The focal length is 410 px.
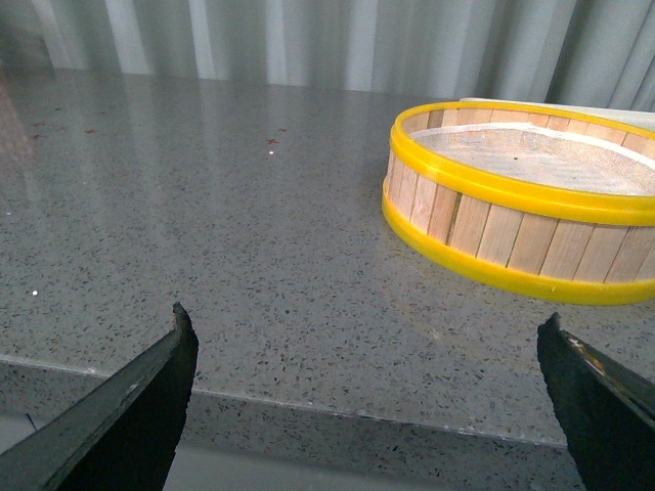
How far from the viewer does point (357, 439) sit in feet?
0.570

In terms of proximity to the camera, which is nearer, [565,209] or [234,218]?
[565,209]

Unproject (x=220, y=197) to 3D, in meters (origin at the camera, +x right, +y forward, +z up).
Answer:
(-0.088, 0.338, 0.044)

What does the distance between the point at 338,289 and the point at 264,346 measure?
0.059m

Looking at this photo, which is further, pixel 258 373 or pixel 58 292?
pixel 58 292

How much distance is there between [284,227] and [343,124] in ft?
1.002

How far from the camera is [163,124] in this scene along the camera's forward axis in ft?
1.695

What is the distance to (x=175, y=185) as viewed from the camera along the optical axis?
35.6 cm

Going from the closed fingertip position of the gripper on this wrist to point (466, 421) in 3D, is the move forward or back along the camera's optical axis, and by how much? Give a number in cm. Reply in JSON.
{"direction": "forward", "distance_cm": 6.5}

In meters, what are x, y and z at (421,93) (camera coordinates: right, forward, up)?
(0.176, 0.763, 0.296)

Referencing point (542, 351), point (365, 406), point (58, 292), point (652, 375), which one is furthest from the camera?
point (58, 292)

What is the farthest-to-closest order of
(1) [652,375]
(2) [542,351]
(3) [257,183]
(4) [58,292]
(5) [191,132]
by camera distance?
(5) [191,132] > (3) [257,183] > (4) [58,292] > (1) [652,375] > (2) [542,351]

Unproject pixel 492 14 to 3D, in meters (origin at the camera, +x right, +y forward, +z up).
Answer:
(0.275, 0.672, 0.394)

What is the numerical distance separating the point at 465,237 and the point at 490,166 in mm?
132

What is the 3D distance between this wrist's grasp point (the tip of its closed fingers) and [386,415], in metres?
0.082

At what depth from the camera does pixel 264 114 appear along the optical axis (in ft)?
1.932

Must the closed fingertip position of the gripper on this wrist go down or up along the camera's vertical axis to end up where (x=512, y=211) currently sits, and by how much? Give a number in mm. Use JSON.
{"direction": "up", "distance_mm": 43}

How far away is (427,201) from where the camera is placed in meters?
0.259

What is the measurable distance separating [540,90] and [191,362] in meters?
0.813

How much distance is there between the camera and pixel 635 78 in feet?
2.251

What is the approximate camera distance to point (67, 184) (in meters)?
0.349

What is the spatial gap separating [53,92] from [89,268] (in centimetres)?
57.3

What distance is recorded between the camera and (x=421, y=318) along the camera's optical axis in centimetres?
21.9

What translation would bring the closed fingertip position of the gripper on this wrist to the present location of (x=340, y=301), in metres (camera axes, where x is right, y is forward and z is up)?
(-0.002, 0.127, -0.006)

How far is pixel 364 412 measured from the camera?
0.554 feet

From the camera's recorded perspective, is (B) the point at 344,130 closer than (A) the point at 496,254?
No

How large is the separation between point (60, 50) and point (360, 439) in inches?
36.94
